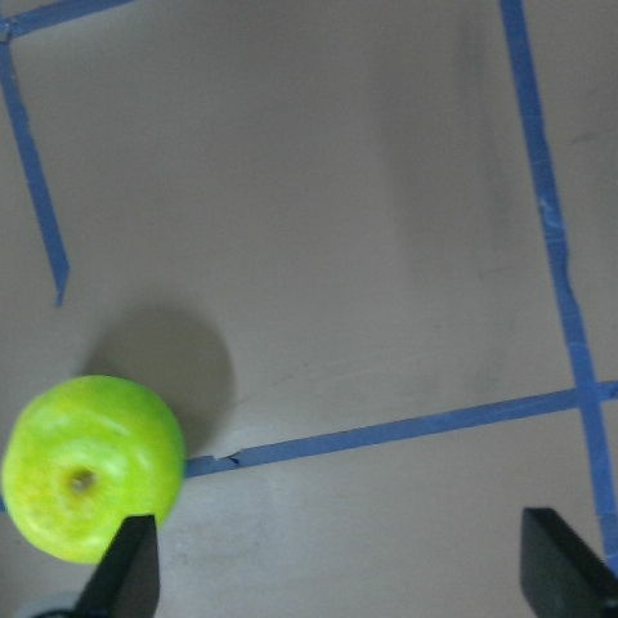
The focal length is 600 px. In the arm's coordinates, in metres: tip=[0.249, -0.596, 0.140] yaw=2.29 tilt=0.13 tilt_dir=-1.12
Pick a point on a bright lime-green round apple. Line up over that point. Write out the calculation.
Bright lime-green round apple: pixel (95, 457)
Spot straight below the gripper: (350, 400)
Offset right in the image ≈ -0.115 m
Offset up in the image ≈ -0.016 m
Image right, in the arm's axes = (cos(yaw), sin(yaw)) = (cos(2.29), sin(2.29)) = (-0.659, 0.752)
Image up, in the arm's axes = (-sin(yaw), cos(yaw)) = (-0.752, -0.659)
Move = offset right · image right + offset up · image up = -0.115 · (-0.659, 0.752) + (-0.016) · (-0.752, -0.659) = (0.088, -0.076) m
Target = tip + move = (0.249, -0.596) + (0.088, -0.076) = (0.337, -0.672) m
Length of the move = √(0.088² + (-0.076)²) = 0.116 m
Lined up before the move (within 0.02 m)? 0.116 ≥ 0.02, so no
